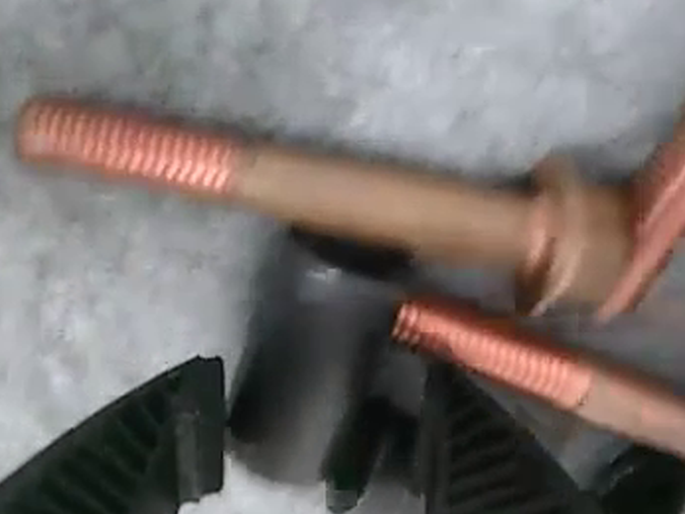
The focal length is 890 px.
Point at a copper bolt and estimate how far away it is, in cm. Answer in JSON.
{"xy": [563, 236], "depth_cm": 10.7}
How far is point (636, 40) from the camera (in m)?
0.107
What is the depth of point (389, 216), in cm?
10.8
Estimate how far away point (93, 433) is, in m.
0.106
